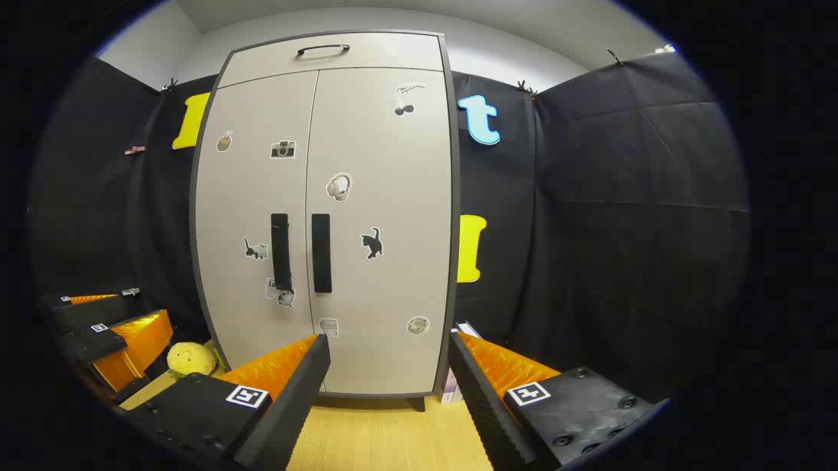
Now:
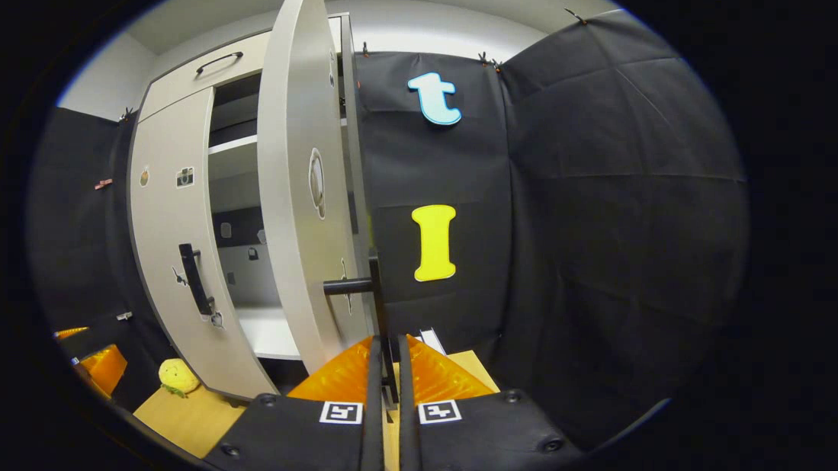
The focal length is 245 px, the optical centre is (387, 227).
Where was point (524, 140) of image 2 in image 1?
[550, 166]
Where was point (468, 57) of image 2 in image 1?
[509, 83]
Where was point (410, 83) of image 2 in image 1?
[460, 102]
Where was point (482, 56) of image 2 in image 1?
[521, 83]
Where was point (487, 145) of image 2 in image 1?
[518, 168]
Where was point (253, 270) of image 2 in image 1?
hidden
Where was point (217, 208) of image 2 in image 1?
hidden
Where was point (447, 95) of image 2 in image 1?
[489, 118]
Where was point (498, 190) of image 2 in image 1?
[523, 207]
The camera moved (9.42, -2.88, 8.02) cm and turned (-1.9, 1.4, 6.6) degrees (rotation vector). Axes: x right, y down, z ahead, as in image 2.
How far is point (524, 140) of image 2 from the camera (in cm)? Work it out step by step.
Same point in image 1: (550, 166)
Lens distortion: too large to triangulate
Depth ≈ 51.6 cm
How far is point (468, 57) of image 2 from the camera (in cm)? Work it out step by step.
Same point in image 1: (509, 83)
Lens distortion: too large to triangulate
Depth ≈ 56.1 cm
